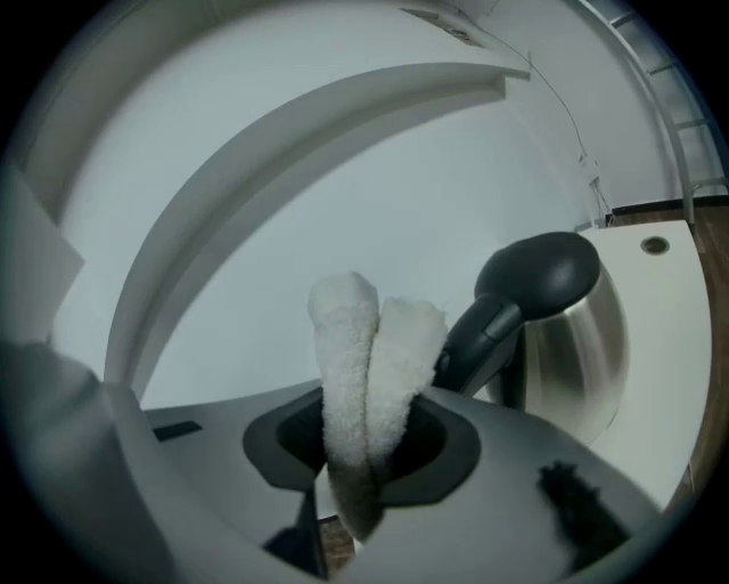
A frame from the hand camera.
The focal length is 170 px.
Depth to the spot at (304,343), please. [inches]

About 18.5 in.

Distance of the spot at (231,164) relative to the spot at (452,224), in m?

About 0.659 m.

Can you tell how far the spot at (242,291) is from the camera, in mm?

About 427 mm.

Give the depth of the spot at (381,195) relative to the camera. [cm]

About 46.2 cm.

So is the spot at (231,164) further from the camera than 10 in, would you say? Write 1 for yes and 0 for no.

1

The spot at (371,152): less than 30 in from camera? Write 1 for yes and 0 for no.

1

